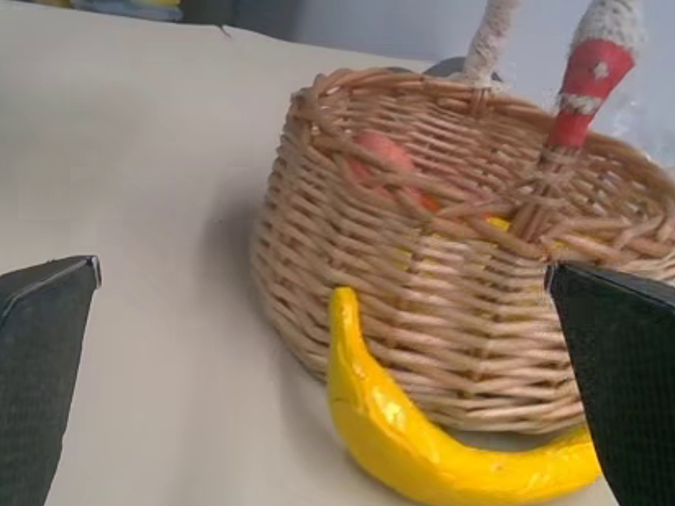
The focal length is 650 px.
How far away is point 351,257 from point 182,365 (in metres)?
0.083

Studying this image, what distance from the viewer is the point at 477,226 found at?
23.9cm

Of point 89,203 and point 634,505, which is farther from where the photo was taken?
point 89,203

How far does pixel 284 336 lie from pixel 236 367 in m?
0.027

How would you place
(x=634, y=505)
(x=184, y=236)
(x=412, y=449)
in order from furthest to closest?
(x=184, y=236), (x=412, y=449), (x=634, y=505)

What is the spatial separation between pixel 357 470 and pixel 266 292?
0.094 meters

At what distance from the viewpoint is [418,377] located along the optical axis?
0.263m

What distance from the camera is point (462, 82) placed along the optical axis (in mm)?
400

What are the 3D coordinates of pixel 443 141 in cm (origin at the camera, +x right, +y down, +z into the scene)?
(6.4, -6.9, 40.7)

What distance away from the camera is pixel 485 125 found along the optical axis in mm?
404

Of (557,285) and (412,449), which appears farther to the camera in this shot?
(412,449)

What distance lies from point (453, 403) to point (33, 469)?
0.212m

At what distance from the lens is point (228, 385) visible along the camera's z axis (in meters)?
0.264

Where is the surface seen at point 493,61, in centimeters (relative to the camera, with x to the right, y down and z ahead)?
(9.6, -11.8, 40.9)

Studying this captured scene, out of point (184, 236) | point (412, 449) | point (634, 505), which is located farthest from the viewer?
point (184, 236)

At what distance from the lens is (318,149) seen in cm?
26.8

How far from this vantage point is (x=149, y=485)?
0.212 meters

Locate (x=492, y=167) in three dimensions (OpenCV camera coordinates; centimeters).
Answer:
(9.4, -5.2, 40.7)

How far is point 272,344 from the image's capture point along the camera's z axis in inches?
11.58

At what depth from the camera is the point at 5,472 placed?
0.064 m

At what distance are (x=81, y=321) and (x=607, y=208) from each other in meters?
0.315

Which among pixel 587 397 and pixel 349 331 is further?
pixel 349 331

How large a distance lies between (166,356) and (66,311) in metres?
0.190
